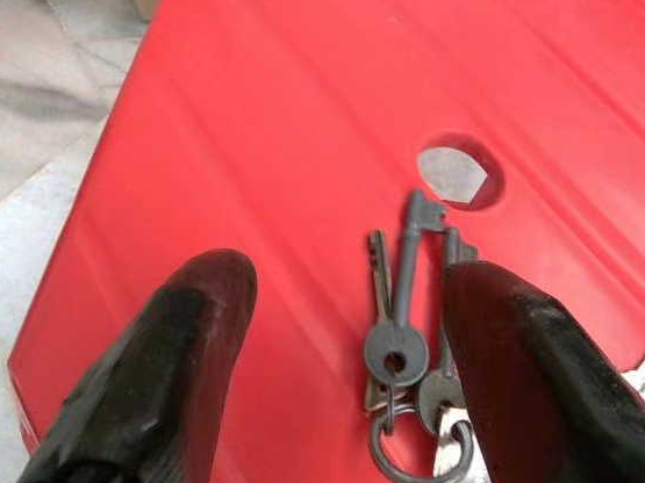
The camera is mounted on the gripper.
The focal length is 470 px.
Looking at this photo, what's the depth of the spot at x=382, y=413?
0.128 m
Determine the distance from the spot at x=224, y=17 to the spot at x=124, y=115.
0.058 m
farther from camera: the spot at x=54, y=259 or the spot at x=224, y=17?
the spot at x=224, y=17
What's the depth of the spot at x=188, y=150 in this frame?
0.164 m
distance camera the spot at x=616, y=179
0.164 m
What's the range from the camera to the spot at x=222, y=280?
0.080 m
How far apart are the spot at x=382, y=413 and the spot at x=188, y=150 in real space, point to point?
0.108 m
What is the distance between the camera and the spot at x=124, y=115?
0.169 m
